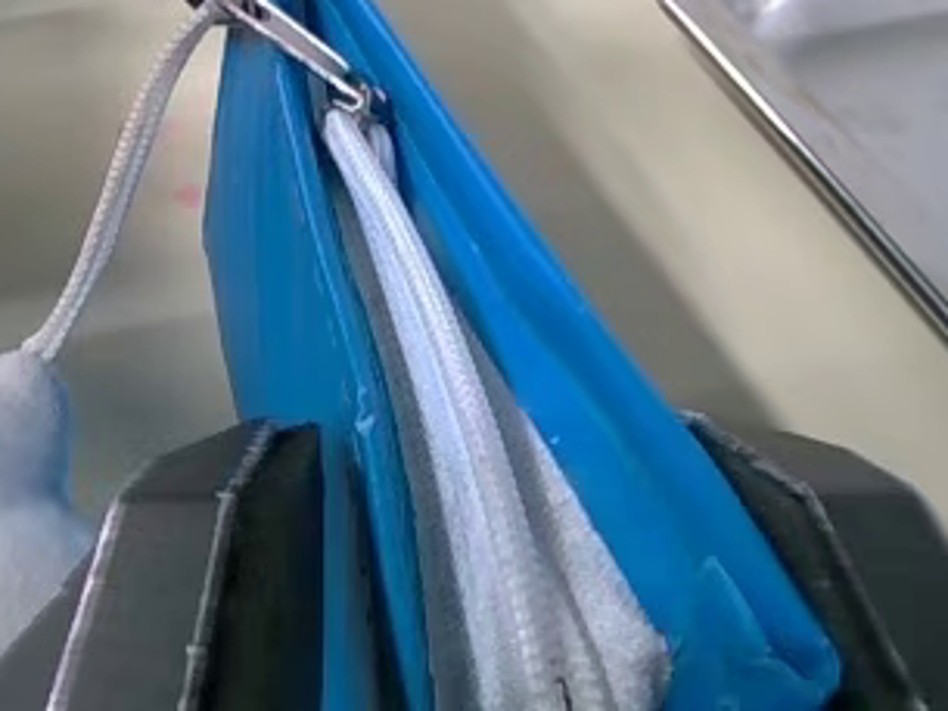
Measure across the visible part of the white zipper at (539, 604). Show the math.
Physical span ≈ 1.3 cm
Endpoints: (430, 622), (632, 590)
Apparent span = √((632 − 430)² + (622 − 590)²) = 205 px
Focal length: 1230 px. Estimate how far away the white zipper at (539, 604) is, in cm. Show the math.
Distance = focal length × physical span / apparent span = 1230 × 1.3 / 205 = 7.8 cm
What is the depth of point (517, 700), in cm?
7.3
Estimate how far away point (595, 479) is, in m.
0.09
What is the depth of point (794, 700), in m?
0.06
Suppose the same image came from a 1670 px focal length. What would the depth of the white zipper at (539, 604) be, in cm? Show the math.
Distance = focal length × physical span / apparent span = 1670 × 1.3 / 205 = 10.6 cm
